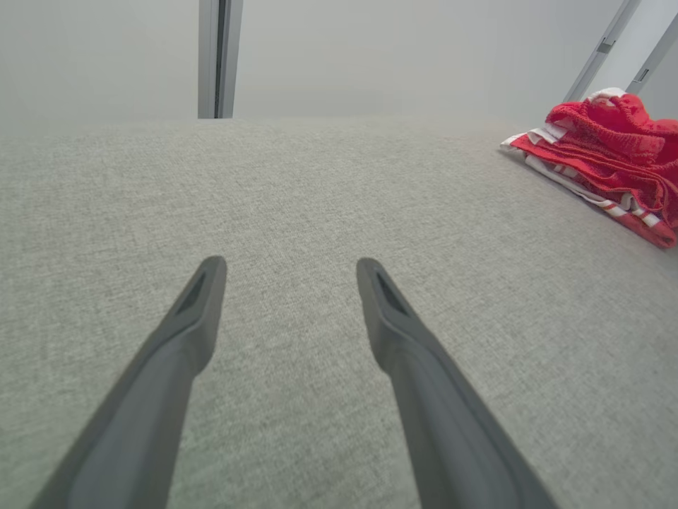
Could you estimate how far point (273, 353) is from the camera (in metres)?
0.13

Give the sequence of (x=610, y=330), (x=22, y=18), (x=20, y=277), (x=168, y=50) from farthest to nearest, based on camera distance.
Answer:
(x=168, y=50), (x=22, y=18), (x=610, y=330), (x=20, y=277)

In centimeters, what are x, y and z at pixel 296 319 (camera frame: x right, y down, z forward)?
(-1.7, 2.7, 14.0)

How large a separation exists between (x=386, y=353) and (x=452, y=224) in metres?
0.16

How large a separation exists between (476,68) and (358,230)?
0.80 metres

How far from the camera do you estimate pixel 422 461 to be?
6.5cm

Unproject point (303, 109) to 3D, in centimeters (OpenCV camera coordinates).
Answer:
(-6.9, -28.0, 65.9)

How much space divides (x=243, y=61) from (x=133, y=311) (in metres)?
0.55

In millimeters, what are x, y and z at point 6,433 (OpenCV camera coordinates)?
(-93, 50, 85)

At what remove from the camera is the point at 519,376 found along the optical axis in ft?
0.49

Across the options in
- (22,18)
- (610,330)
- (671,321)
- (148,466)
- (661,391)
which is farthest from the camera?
(22,18)

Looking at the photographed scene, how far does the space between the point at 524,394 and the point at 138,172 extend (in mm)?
221

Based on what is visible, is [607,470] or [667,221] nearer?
[607,470]

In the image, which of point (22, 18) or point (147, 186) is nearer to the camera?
point (147, 186)

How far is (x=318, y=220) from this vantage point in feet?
0.64

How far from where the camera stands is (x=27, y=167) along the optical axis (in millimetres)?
174

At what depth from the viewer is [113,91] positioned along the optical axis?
18.21 inches

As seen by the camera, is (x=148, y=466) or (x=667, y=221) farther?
(x=667, y=221)

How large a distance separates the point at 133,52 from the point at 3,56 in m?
0.16

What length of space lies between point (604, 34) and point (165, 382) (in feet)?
4.29

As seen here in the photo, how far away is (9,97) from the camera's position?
39.8cm

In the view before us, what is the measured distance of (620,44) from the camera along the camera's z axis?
3.113ft

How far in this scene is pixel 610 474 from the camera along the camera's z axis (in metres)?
0.13
